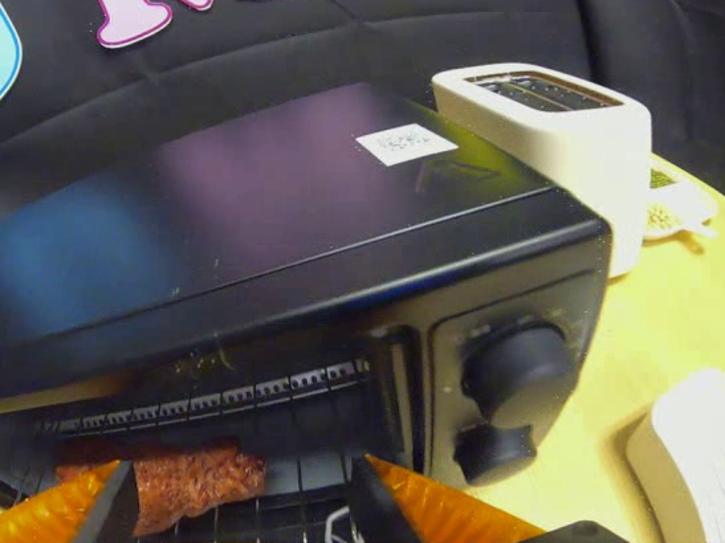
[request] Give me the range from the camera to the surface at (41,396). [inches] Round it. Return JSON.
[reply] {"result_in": 4}
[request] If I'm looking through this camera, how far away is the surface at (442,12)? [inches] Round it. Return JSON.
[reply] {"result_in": 24}
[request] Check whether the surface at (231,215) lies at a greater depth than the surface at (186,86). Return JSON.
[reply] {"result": false}
